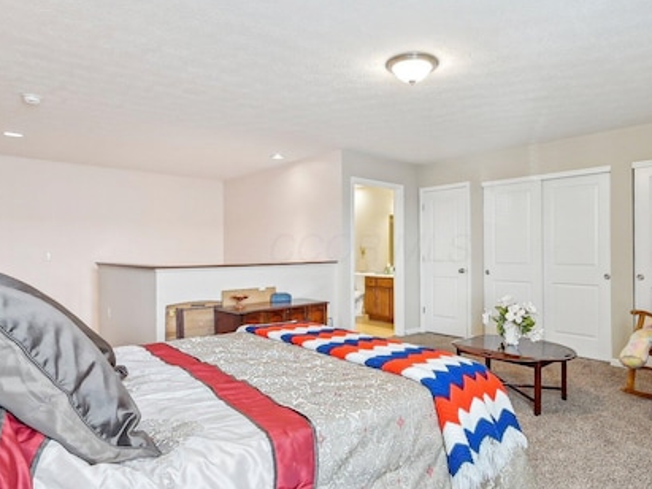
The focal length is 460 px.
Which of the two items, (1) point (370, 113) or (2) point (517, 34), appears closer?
(2) point (517, 34)

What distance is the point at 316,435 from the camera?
1342mm

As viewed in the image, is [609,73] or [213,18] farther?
[609,73]

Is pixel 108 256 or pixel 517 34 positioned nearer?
pixel 517 34

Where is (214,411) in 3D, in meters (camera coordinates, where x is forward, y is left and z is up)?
(1.48, 0.34, -0.53)

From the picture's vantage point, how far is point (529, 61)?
284cm

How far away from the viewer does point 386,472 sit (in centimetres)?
146

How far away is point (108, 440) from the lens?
1191mm

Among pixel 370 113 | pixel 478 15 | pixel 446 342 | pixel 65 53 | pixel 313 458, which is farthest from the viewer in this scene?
pixel 446 342

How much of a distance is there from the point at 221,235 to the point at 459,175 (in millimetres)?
4165

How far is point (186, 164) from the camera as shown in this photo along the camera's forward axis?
6.45m

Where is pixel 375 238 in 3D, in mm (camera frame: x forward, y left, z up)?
(8355, -936, 101)

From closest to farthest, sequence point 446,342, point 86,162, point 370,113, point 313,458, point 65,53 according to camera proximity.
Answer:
point 313,458, point 65,53, point 370,113, point 446,342, point 86,162

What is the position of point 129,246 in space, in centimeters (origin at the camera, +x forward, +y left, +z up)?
(703, 284, -4)

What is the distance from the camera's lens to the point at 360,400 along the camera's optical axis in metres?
1.53

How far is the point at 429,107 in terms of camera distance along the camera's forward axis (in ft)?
12.6

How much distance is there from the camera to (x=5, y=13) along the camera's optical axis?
2.53 metres

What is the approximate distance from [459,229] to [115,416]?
5137 millimetres

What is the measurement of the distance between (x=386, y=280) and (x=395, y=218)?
5.22ft

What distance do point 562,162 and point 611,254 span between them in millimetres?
1105

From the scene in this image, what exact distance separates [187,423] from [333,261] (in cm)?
412

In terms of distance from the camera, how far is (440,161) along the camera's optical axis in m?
5.98

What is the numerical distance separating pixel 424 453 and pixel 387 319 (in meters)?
5.95
